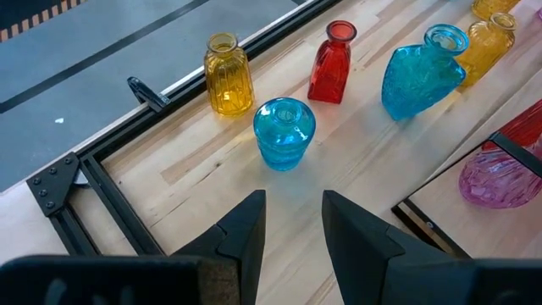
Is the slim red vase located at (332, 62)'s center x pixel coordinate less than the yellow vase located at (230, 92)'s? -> No.
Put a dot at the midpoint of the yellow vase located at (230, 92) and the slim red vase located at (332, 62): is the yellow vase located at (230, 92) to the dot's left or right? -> Left.
